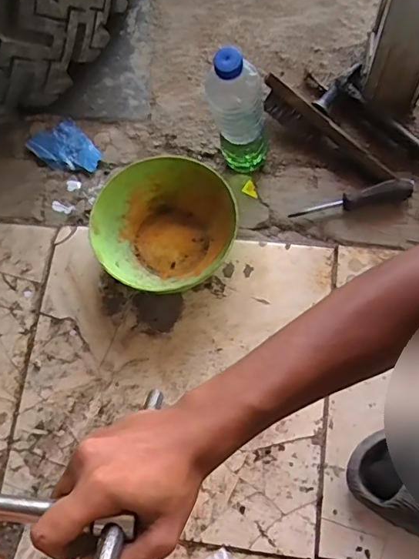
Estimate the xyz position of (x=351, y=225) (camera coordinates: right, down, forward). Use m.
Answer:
(0.199, -0.075, 0.687)

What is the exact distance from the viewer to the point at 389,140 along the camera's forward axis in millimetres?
713

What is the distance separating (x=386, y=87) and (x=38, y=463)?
27.46 inches

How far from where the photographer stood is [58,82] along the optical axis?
77.0cm

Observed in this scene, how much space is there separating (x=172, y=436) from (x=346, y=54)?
0.679m

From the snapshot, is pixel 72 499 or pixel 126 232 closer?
pixel 72 499

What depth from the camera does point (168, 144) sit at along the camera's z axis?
2.565ft

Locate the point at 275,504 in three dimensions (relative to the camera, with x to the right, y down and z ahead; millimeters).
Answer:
(81, 278, 589)

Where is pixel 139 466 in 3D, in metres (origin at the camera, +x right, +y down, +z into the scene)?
(-0.045, 0.120, 0.309)

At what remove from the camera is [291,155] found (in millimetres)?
740

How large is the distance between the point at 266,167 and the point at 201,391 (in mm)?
473

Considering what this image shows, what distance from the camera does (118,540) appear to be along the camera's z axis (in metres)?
0.291

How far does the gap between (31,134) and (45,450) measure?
0.485 meters

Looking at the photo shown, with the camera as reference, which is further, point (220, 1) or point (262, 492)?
point (220, 1)

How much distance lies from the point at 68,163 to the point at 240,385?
55.3 centimetres

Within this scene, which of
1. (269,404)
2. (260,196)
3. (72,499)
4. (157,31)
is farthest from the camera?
(157,31)

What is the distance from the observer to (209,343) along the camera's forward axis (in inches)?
26.13

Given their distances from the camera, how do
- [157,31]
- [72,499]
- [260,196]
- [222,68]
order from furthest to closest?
[157,31] > [260,196] > [222,68] > [72,499]

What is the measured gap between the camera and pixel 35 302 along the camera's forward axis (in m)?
0.707

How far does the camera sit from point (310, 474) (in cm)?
59.2

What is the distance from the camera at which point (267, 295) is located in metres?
0.676

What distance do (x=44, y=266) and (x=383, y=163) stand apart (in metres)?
0.512

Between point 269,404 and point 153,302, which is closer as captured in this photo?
point 269,404
